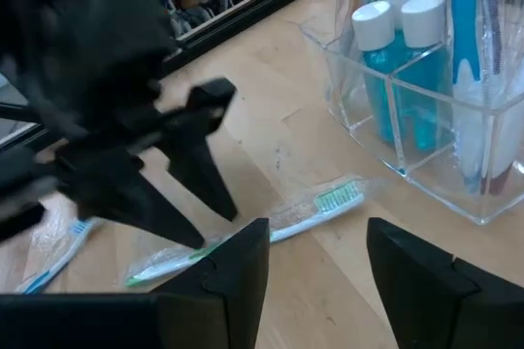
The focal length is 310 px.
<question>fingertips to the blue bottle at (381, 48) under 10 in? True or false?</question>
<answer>True</answer>
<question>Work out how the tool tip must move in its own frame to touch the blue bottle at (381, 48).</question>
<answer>1.8 in right; 2.4 in up; 4.1 in forward</answer>
